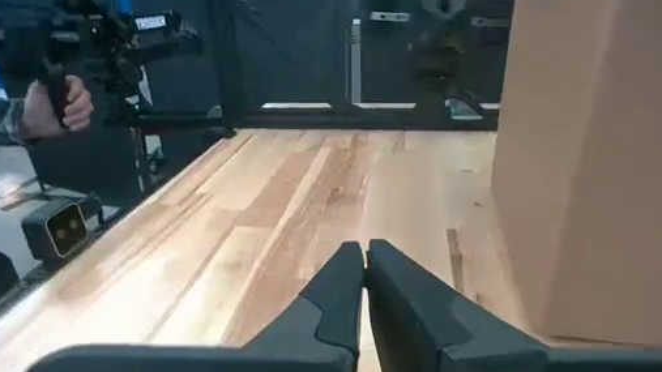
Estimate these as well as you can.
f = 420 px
* **real distance the surface at <217, 1> to the box located at <633, 131>:** 69 centimetres
* **real distance the surface at <482, 196> to the surface at <5, 299>:** 49 centimetres
* **real distance the surface at <58, 235> to the surface at <650, 65>:** 47 centimetres
